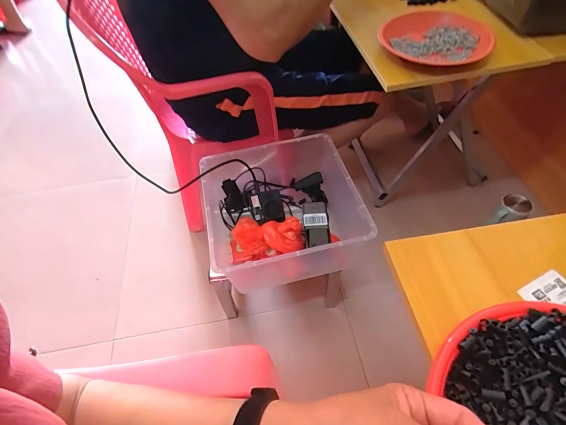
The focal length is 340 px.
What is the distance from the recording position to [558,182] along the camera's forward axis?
1041mm

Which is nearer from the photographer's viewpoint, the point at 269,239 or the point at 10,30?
the point at 269,239

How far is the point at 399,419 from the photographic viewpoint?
0.687ft

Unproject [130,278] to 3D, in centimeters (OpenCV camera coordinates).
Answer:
(-62.9, 27.2, 139.7)

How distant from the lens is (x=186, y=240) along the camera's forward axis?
1.12m

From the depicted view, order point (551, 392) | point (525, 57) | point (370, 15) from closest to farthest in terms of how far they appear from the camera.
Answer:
point (551, 392) < point (525, 57) < point (370, 15)

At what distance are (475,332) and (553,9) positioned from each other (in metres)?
0.62

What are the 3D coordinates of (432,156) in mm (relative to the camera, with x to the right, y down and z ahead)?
(432, -162, 977)

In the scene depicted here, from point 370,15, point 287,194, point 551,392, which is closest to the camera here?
point 551,392

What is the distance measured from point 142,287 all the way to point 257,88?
964 millimetres

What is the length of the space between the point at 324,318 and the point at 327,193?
33.5 cm

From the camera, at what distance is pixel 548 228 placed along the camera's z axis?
43.8cm

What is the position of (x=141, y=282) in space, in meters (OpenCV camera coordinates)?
(-0.558, 0.277, 1.343)

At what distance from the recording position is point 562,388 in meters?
0.29

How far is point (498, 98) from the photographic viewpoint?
1061 mm

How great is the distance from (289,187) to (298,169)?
7.1cm

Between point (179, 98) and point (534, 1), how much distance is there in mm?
675

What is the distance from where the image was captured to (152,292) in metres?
1.31

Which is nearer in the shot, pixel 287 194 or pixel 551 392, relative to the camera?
pixel 551 392

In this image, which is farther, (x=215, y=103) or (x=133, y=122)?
(x=133, y=122)

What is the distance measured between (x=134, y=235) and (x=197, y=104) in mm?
817

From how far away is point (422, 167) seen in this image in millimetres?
1008

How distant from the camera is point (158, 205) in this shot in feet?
3.87
